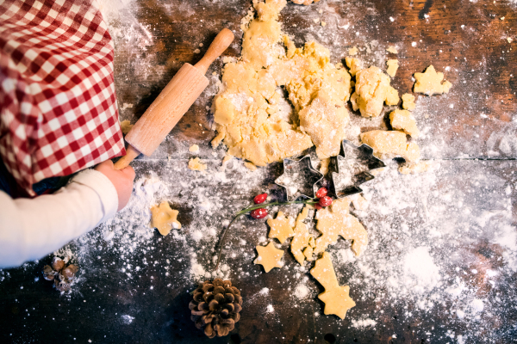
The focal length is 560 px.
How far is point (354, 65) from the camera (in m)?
0.745
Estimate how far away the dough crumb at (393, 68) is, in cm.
75.1
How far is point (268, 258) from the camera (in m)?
0.749
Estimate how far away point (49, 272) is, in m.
0.747
